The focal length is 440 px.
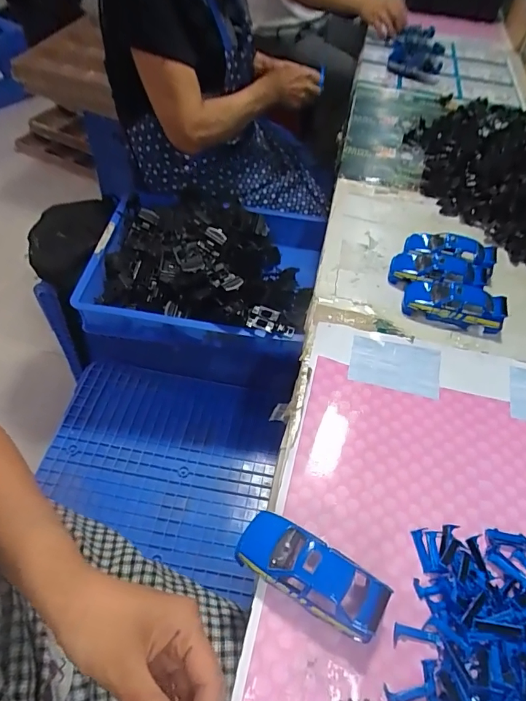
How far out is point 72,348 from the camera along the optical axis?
1.129m

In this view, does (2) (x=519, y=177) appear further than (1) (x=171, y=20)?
No

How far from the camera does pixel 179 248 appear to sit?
878 mm

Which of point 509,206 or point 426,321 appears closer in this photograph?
point 426,321

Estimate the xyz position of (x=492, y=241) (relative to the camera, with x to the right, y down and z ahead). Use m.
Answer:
(0.367, -0.175, 0.706)

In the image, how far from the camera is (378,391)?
512 mm

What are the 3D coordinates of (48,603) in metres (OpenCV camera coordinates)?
(-0.137, 0.162, 0.284)

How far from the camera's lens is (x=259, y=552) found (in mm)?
377

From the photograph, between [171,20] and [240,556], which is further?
[171,20]

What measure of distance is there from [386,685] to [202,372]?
806 millimetres

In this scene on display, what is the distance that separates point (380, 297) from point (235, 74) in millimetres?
676

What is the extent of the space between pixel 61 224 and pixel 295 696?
982mm

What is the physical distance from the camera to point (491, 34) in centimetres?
136.2

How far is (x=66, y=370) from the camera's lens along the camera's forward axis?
1136mm

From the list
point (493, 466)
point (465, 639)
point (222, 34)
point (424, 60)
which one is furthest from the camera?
point (424, 60)

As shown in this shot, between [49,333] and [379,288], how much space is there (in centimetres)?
84.0

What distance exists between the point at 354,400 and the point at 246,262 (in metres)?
0.530

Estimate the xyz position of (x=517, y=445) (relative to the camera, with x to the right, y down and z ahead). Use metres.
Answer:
(0.280, 0.104, 0.476)

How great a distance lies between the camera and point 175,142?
3.128 ft

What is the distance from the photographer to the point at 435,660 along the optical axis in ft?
1.132

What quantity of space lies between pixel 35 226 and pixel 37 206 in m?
0.047

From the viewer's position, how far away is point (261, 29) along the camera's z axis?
5.687 feet

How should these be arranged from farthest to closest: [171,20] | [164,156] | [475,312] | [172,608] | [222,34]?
[164,156] > [222,34] > [171,20] > [475,312] > [172,608]
